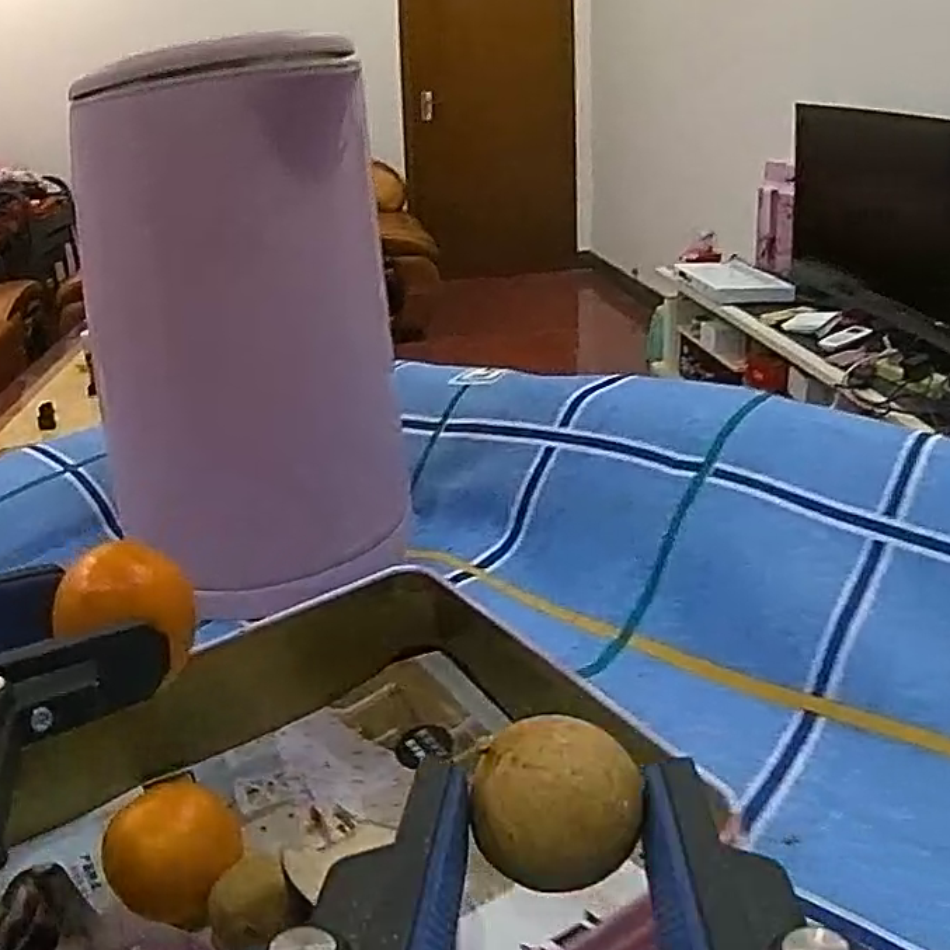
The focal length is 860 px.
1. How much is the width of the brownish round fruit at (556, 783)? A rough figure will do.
approximately 2 centimetres
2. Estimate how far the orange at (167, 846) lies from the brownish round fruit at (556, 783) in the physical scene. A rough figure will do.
approximately 14 centimetres
